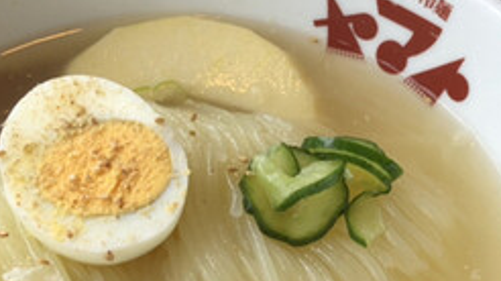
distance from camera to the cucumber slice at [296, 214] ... 0.35 meters
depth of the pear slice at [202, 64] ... 0.38 meters
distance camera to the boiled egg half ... 0.34 meters
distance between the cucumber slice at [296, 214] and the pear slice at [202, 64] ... 0.06 meters
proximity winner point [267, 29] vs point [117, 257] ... point [117, 257]
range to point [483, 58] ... 0.35 meters
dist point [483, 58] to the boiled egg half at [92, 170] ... 0.10 meters
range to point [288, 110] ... 0.38 meters
